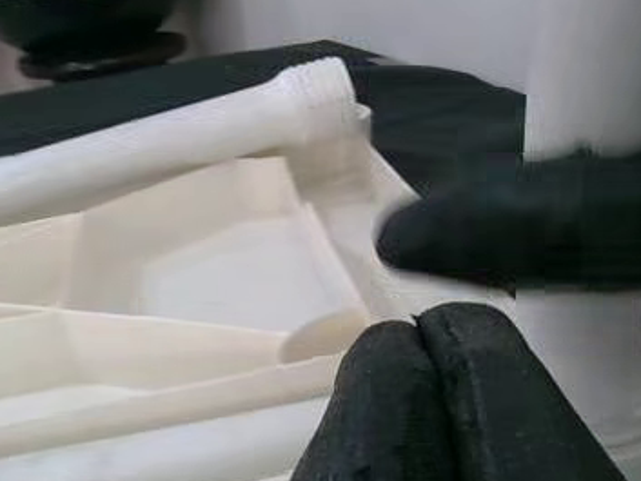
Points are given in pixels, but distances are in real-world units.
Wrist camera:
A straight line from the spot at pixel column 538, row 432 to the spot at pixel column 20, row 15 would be 108.5 cm long.
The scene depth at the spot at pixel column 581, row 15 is 15.7 cm.
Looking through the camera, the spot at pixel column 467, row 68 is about 69.4 cm away.
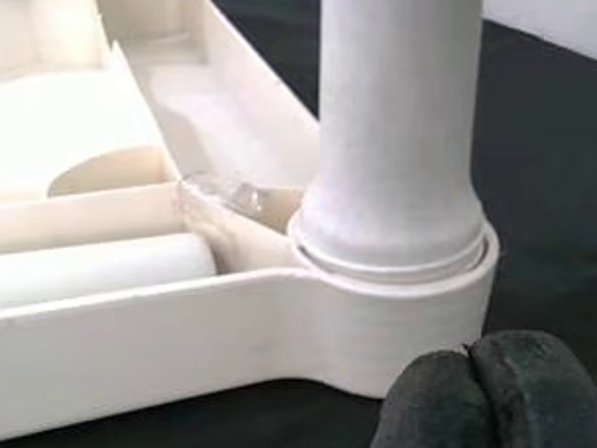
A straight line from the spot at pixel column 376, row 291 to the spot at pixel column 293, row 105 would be 12.6 cm long.
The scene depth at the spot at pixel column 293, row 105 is 30.9 cm.
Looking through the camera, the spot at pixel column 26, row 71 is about 38.5 cm away.
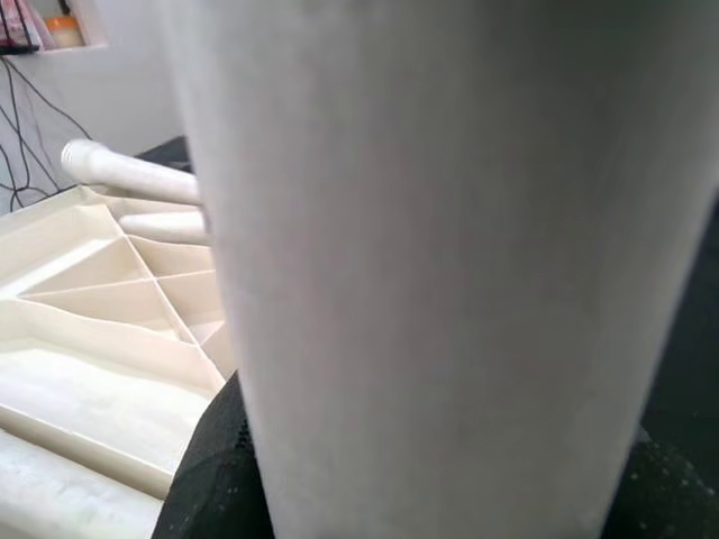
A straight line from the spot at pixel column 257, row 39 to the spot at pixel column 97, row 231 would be 36.3 cm long.
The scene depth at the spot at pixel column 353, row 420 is 5.9 cm.
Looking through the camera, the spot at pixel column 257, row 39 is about 4.4 cm away.
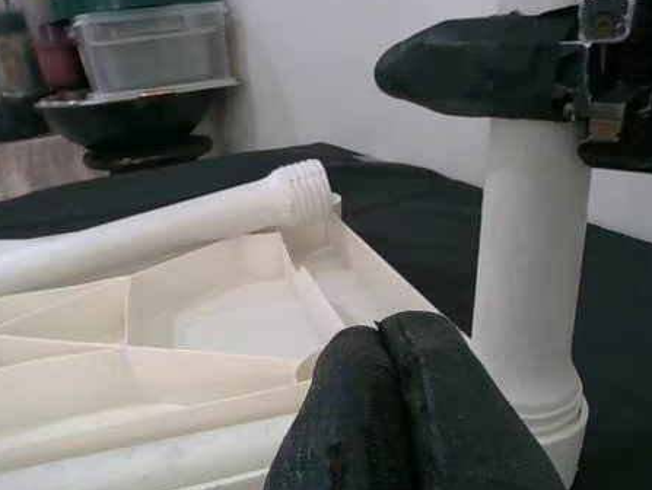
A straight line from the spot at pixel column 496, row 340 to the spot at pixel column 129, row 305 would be 19.2 cm long.
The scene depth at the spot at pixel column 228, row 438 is 18.4 cm.
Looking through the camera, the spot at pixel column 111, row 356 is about 23.8 cm away.
